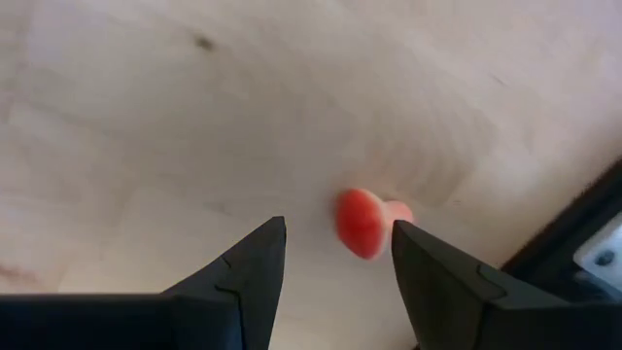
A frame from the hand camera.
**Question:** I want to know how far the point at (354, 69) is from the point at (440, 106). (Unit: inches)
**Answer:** Approx. 1.6 in.

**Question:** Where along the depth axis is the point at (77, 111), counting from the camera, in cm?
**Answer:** Approx. 10.9 cm.

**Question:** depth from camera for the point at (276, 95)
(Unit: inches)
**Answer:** Approx. 4.6 in.

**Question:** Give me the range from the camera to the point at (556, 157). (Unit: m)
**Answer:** Approx. 0.152 m.

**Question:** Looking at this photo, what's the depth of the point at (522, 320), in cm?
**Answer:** Approx. 5.1 cm.

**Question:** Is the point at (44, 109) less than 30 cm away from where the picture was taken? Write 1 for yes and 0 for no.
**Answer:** 1

